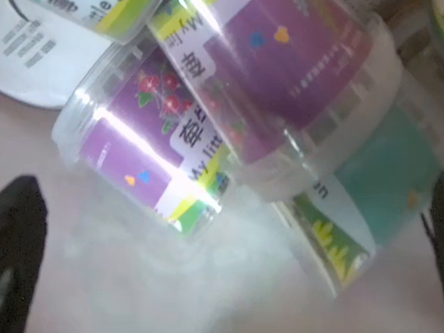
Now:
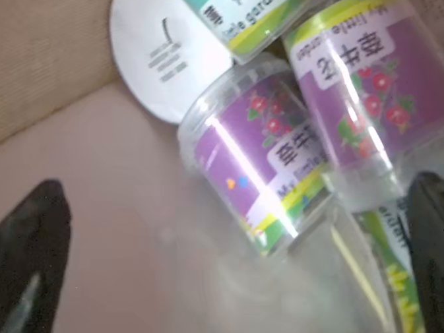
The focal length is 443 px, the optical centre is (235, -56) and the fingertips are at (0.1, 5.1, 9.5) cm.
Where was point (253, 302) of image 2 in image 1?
[182, 275]
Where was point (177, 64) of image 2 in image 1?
[43, 45]
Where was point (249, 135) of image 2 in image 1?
[145, 122]
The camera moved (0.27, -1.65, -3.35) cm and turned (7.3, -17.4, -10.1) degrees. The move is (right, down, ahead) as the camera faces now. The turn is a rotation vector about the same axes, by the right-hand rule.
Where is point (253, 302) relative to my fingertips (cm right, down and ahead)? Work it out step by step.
Match in image 1: (182, 275)
Lens distortion: small, but non-square pixels can throw off triangulation
Depth by eye ≈ 18.7 cm
Right of the camera ≈ 0.7 cm
Down from the camera ≈ 14.1 cm
From the fingertips = (right, down, depth) - fingertips = (0.7, 14.1, 18.7) - (0.1, 5.1, 9.5) = (0.6, 9.0, 9.2) cm
Would the fingertips close on that exact spot? no
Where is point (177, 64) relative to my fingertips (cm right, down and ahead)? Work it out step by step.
Match in image 1: (43, 45)
Lens distortion: small, but non-square pixels can throw off triangulation
Depth by eye ≈ 22.4 cm
Right of the camera ≈ -2.9 cm
Down from the camera ≈ 5.7 cm
From the fingertips = (right, down, depth) - fingertips = (-2.9, 5.7, 22.4) - (0.1, 5.1, 9.5) = (-3.0, 0.6, 12.9) cm
Would the fingertips close on that exact spot? no
